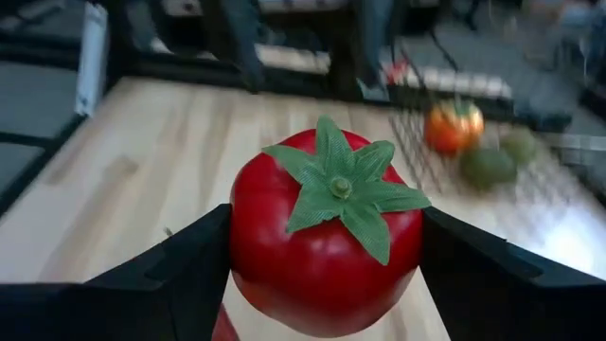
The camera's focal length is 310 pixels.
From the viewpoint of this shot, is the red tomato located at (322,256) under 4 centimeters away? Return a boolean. False
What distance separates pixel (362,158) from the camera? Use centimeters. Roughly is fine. From where the picture was taken, pixel (362,158) is about 9 centimeters away.
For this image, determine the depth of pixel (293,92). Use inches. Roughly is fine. Measured from the camera, pixel (293,92) is 21 inches away.
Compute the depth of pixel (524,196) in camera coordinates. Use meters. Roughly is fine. The camera is separated from pixel (524,196) by 0.43 meters.
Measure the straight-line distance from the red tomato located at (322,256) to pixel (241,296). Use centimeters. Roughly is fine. The distance from the red tomato located at (322,256) to pixel (241,296) is 22 centimeters.
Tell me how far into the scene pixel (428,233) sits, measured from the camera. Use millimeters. From the lens, pixel (428,233) is about 93 millimeters away.
